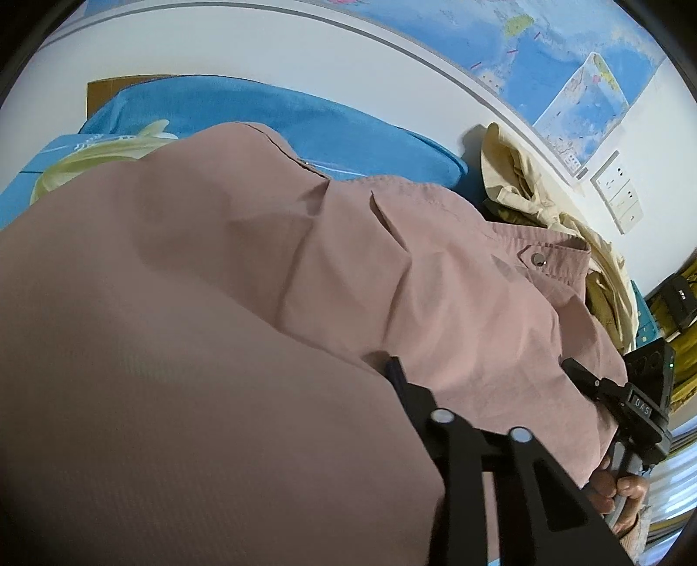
[request] Which of pixel (377, 99) or pixel (559, 284) is the shorter distance from the camera?
[reply] Pixel (559, 284)
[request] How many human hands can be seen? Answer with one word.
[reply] One
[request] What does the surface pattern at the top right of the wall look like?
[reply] It is mostly blue with lighter patches and small areas of green, yellow and pink.
[request] What's the depth of pixel (447, 151) in this frame?
[reply] 278 millimetres
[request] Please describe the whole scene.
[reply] A large dusty pink piece of fabric fills most of the view, with black gripper parts in front of it and a hand at the right edge. Behind it are blue and beige fabrics against a white wall. A colorful blue print and a white switch or socket panel are on the wall.
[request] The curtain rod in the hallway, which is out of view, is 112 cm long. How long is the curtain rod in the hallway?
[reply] The curtain rod in the hallway is 112 cm long.
